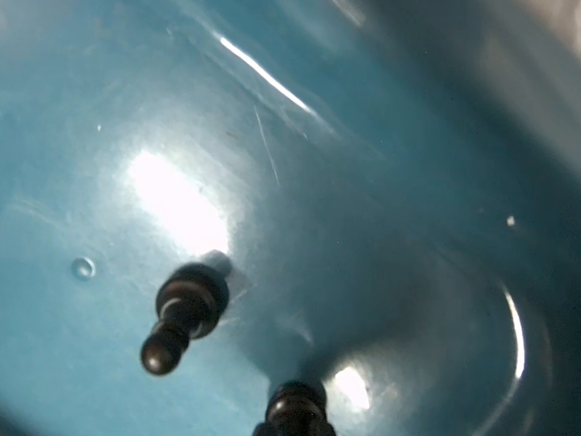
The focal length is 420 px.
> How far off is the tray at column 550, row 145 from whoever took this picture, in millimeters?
It's roughly 90 mm from the lens.
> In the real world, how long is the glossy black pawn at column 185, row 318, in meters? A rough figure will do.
About 0.03 m, I think.
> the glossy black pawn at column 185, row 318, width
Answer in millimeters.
15 mm
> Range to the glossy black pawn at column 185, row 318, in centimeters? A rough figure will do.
Its depth is about 9 cm.
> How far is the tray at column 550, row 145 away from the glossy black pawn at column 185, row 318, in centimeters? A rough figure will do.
The distance is about 9 cm.
